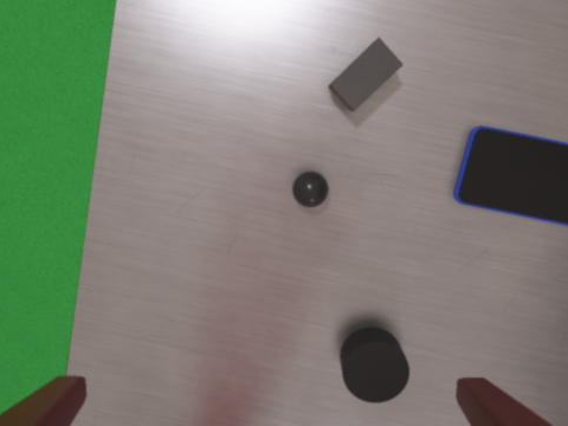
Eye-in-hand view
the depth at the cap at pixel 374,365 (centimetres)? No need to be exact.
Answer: 41 centimetres
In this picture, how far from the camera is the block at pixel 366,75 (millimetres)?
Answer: 367 millimetres
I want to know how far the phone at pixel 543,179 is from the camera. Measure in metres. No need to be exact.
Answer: 0.40 metres
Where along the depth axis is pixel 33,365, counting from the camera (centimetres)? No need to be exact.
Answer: 134 centimetres
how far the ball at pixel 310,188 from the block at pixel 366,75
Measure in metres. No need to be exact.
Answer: 0.10 metres
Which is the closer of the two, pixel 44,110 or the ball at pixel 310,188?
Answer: The ball at pixel 310,188
